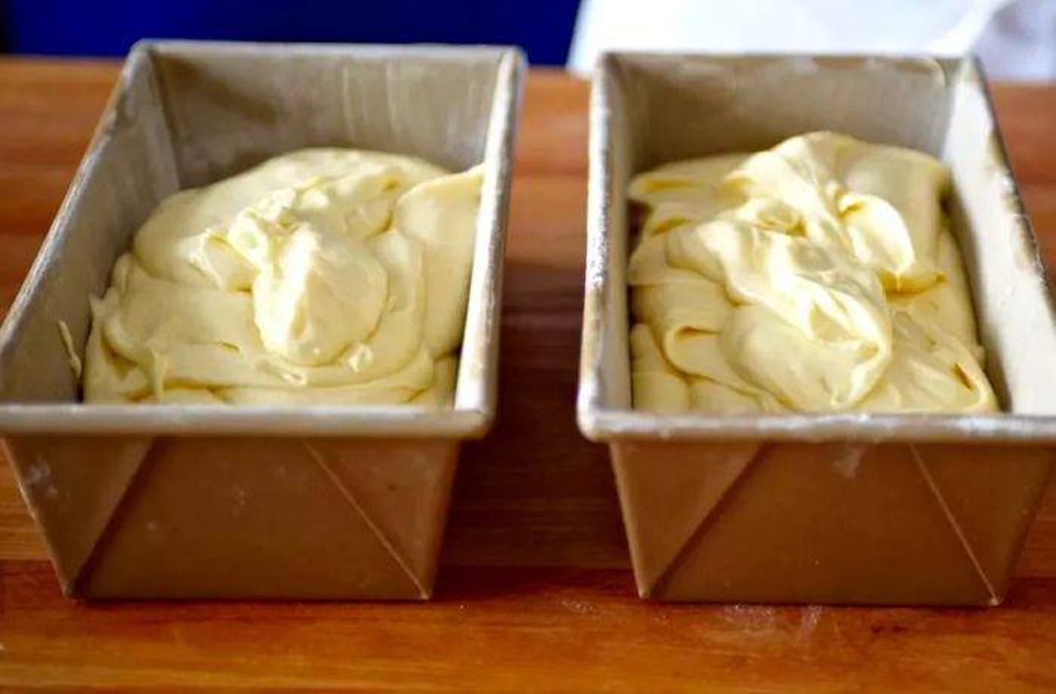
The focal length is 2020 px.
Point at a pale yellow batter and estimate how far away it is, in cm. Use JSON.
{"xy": [294, 288], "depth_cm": 55.8}
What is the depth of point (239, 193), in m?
0.62
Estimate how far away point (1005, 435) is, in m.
0.49
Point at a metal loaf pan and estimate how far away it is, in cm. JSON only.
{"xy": [804, 460], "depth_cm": 50.2}
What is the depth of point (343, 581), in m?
0.54
